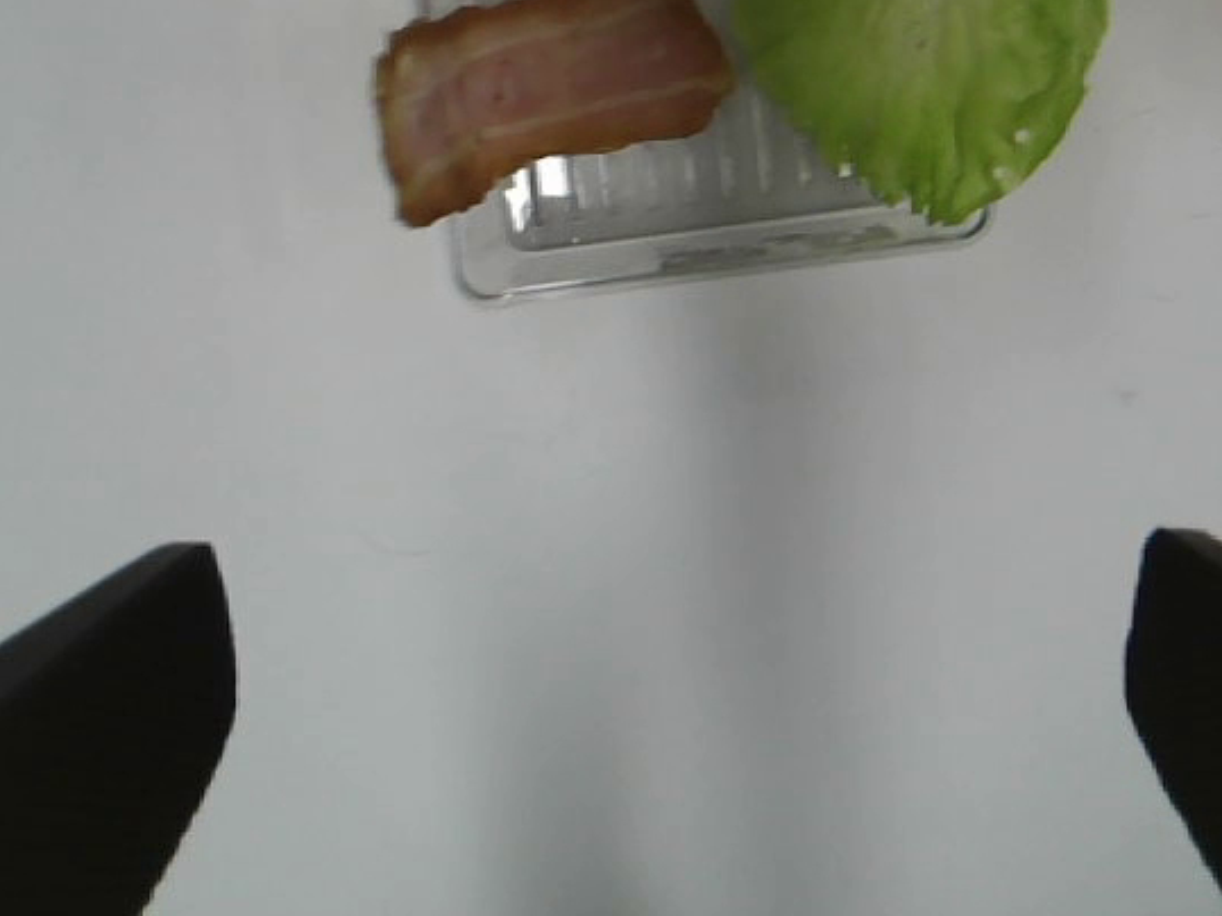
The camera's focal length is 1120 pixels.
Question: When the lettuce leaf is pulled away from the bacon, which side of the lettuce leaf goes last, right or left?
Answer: left

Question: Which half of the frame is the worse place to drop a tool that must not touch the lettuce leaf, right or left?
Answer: right

